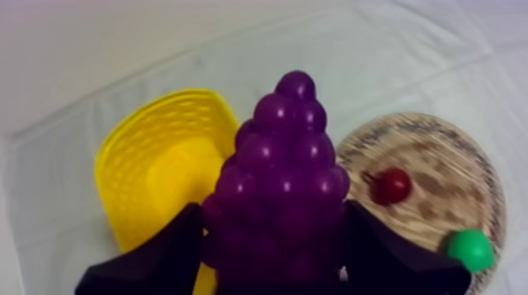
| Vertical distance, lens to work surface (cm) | 42.8 |
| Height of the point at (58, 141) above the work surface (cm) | 0.0 |
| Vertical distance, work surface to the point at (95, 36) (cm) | 11.9 |
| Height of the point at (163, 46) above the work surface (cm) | 2.8 |
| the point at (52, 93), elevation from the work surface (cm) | 4.8 |
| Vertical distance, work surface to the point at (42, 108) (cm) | 2.8 |
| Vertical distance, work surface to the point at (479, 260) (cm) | 5.5 |
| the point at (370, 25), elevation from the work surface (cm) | 0.0 |
